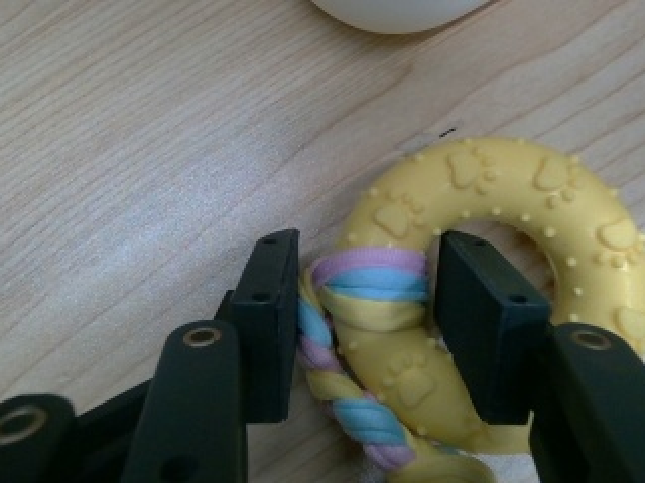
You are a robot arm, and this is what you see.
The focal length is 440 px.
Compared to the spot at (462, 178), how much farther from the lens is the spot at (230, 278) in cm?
3.3 cm.
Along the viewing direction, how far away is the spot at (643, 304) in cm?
8.0 cm.
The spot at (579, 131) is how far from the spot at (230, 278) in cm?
10.7 cm.
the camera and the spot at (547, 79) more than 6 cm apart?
Yes.
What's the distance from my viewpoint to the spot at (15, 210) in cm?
12.1 cm.
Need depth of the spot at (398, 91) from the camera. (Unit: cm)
12.6 cm.
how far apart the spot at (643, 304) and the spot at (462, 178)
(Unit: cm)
4.1 cm.
